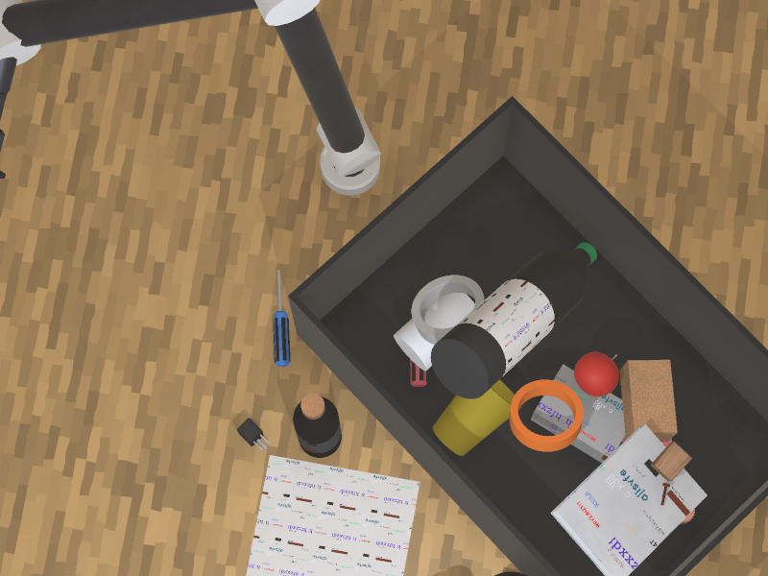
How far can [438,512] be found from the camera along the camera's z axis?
8.375ft

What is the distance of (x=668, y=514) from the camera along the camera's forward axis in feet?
7.90

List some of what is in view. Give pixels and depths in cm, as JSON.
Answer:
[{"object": "box", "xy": [648, 397], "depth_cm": 247.2}, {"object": "cup", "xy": [473, 419], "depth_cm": 248.8}]

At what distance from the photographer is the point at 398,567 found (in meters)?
2.53

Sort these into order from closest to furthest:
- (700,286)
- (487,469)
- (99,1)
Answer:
1. (99,1)
2. (700,286)
3. (487,469)

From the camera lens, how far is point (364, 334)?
8.570ft

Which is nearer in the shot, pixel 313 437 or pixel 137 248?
pixel 313 437

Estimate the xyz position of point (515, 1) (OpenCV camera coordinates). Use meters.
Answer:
(0.192, -0.420, 2.738)

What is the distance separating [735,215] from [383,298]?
515 millimetres

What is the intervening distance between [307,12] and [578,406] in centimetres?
73.1

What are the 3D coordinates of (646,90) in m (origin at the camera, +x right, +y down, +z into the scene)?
(0.380, -0.285, 2.702)

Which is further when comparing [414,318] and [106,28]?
[414,318]

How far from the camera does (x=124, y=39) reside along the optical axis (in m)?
2.73

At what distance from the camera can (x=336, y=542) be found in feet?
8.34

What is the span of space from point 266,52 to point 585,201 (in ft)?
1.76

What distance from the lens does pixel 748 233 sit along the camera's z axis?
2648 millimetres

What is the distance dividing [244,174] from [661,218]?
0.60 meters

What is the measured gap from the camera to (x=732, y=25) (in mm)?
2726
